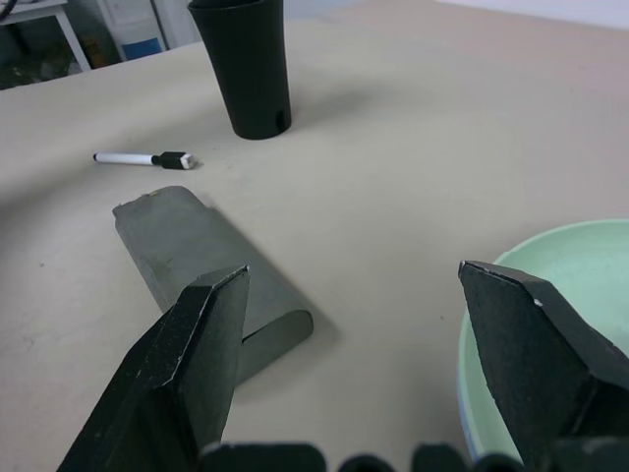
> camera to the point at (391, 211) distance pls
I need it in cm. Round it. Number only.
26
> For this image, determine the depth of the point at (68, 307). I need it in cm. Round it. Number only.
23
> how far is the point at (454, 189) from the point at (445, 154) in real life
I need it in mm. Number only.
48
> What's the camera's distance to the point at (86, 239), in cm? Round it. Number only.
28
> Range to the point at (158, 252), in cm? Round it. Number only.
22
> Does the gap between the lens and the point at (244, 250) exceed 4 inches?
yes
